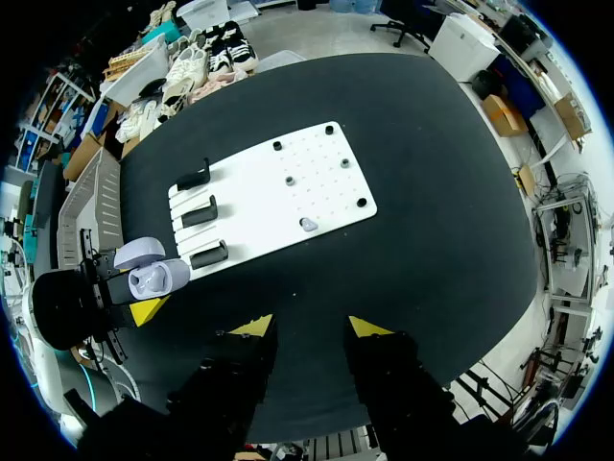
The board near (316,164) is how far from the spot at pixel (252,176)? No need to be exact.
92mm.

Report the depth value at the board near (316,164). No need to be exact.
270mm.

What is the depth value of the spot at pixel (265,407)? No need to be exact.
255mm.

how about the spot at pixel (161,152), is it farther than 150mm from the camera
Yes.

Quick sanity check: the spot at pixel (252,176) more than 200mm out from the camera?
Yes.

